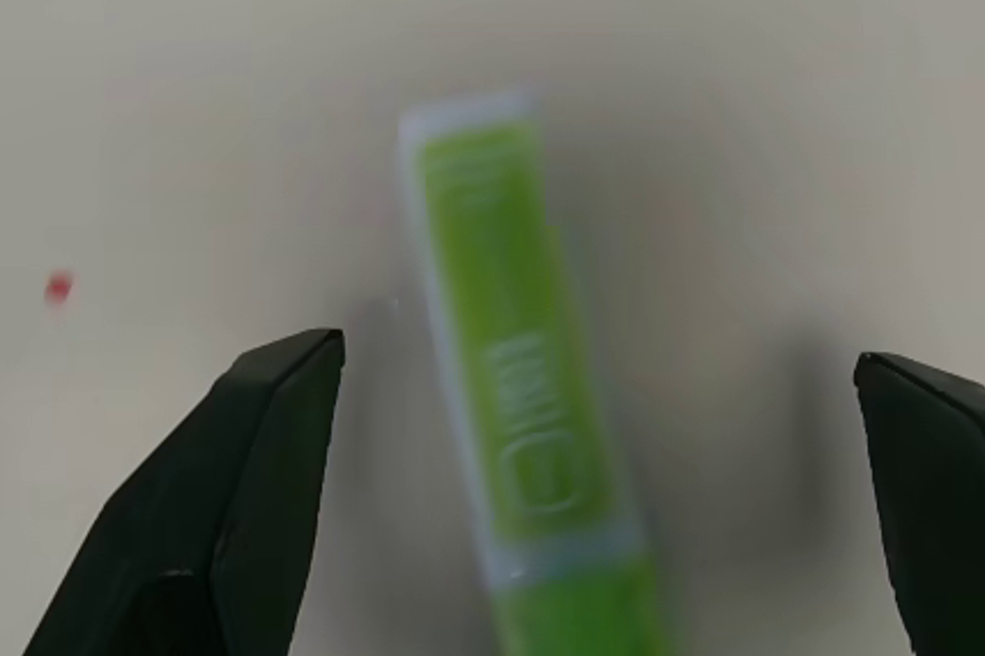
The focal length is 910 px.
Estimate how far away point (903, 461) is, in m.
0.107
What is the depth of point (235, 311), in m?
0.152
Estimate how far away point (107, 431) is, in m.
0.150
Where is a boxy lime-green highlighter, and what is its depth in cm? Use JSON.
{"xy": [558, 521], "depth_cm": 13.6}
